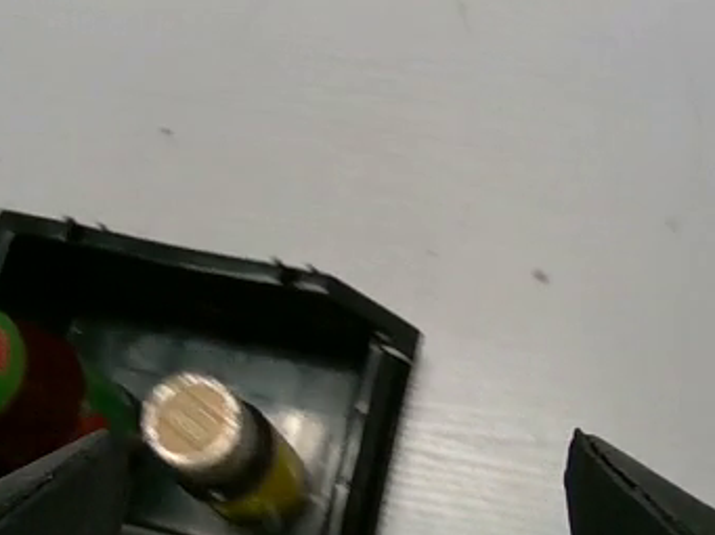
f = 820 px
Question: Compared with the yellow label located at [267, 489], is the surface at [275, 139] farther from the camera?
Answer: Yes

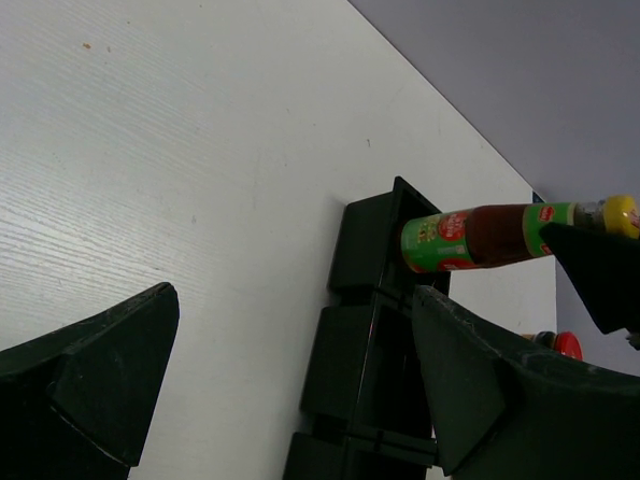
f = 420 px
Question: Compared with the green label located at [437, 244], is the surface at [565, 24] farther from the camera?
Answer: Yes

